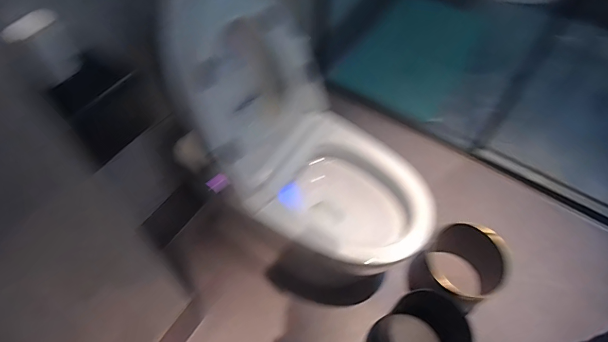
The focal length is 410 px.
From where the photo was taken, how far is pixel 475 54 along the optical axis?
1.819m

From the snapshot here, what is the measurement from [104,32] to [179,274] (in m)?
0.821

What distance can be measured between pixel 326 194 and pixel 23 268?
0.846 m

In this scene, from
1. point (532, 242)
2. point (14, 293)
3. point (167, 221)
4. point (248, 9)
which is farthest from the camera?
point (532, 242)

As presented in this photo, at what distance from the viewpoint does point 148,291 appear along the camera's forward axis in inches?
49.95

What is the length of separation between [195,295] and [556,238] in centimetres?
126.1

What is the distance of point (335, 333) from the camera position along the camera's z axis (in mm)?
1357

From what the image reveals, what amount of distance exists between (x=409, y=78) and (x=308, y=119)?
802 mm

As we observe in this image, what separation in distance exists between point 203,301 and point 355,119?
3.072 ft

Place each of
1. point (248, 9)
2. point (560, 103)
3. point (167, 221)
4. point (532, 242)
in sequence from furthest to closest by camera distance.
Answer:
point (560, 103) → point (532, 242) → point (167, 221) → point (248, 9)

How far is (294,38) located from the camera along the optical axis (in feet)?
3.424

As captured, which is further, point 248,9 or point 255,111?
point 255,111

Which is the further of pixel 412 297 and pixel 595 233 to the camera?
pixel 595 233

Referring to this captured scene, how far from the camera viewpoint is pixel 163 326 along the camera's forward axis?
4.161ft

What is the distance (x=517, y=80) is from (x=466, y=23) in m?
0.338

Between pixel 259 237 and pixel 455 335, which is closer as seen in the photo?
pixel 455 335

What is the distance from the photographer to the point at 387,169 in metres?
1.183

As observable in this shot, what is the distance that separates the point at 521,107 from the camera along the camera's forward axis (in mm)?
1781

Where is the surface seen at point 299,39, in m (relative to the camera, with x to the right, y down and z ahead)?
(-0.013, -0.337, 1.053)

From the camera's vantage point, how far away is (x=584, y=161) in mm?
1650

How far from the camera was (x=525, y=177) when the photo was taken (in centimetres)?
164.9

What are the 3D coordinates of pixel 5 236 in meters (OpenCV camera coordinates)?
(-0.765, 0.167, 1.057)

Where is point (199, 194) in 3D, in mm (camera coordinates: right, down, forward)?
(-338, 77, 1327)
